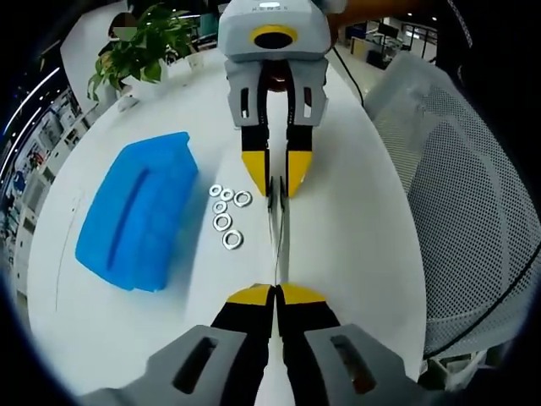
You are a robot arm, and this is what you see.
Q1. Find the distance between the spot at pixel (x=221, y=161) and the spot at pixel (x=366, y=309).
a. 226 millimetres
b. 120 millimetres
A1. a. 226 millimetres

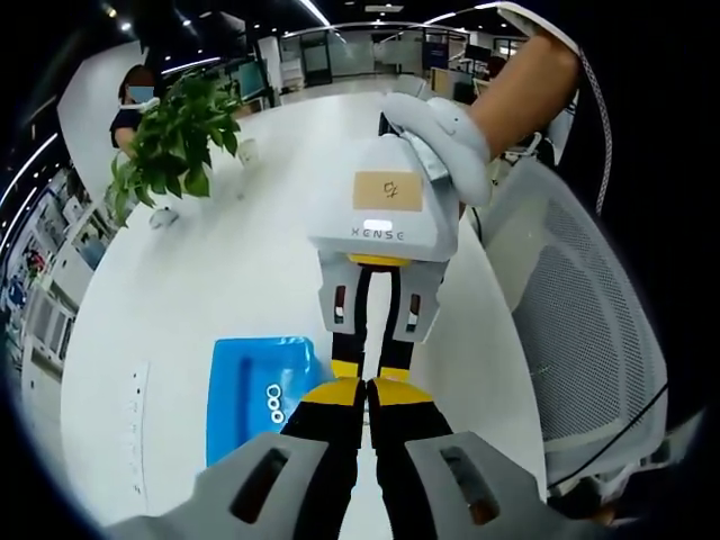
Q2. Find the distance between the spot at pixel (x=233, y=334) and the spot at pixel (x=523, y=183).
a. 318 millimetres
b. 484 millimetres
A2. b. 484 millimetres

